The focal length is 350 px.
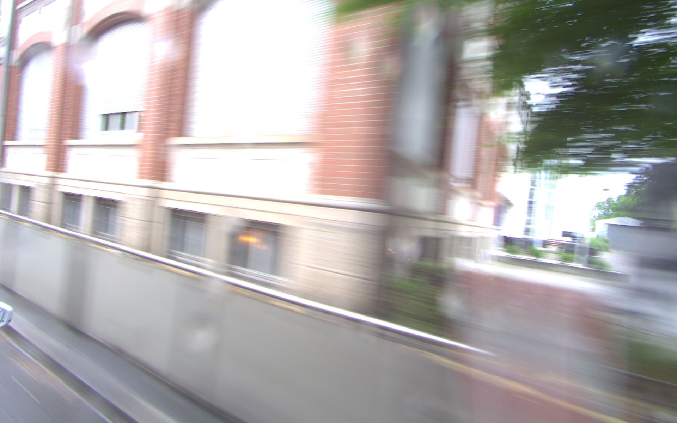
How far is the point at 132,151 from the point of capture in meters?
7.37

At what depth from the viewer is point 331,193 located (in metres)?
4.47

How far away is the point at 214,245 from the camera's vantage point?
5.63 meters

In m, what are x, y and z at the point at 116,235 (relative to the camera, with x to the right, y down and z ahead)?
(-4.90, 0.30, 7.64)

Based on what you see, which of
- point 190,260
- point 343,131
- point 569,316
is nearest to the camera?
point 569,316

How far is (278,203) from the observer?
502 centimetres

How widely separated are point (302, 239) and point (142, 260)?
371 centimetres

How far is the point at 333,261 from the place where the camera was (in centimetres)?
426

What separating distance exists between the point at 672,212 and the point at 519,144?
149cm

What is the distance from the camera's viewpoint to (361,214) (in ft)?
13.5

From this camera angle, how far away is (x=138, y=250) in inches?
256

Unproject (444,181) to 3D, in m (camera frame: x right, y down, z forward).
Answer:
(2.21, -0.82, 7.41)

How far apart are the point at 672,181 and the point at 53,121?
43.5 ft

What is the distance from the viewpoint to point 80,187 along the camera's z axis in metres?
8.12

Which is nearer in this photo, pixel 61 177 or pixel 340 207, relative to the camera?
pixel 340 207

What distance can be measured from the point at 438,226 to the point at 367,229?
3.37 metres

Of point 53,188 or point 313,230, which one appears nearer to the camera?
point 313,230

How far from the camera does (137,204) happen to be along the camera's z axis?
6.56 metres

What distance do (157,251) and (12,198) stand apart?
7.93 meters

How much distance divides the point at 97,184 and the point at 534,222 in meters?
26.3

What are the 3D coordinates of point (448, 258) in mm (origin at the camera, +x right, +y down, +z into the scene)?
(2310, 776, 7409)

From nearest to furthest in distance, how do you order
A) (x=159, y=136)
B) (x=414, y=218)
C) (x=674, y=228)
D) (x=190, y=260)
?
1. (x=674, y=228)
2. (x=414, y=218)
3. (x=190, y=260)
4. (x=159, y=136)

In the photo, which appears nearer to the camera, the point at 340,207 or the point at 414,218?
the point at 340,207
